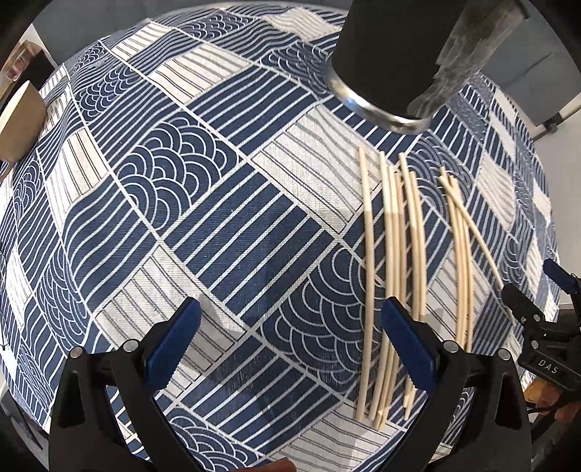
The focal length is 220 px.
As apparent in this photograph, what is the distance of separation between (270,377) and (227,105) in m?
0.187

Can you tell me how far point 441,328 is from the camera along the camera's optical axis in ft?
0.433

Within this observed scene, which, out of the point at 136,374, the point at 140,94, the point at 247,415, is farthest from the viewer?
the point at 140,94

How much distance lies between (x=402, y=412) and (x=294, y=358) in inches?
4.25

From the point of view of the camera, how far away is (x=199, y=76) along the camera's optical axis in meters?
0.144

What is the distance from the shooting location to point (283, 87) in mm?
149

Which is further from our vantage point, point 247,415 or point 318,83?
point 318,83

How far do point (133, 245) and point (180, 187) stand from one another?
0.048 m

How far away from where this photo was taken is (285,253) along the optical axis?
12.8 cm

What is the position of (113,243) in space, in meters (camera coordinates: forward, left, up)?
(0.113, 0.116, -0.004)

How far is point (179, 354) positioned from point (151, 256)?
0.214ft

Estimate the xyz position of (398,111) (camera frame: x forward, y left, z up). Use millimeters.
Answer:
(138, -84, 97)

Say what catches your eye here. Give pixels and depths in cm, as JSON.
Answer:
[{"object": "blue-and-white patterned tablecloth", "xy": [203, 203], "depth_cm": 12.6}, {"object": "tall dark cylindrical holder", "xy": [392, 62], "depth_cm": 9.9}]

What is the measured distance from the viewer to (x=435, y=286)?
0.449 ft

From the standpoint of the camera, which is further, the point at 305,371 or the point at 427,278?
the point at 427,278

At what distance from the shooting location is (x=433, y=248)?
0.463ft

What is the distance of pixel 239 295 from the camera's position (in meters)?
0.120

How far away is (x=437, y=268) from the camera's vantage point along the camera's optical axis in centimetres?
13.9
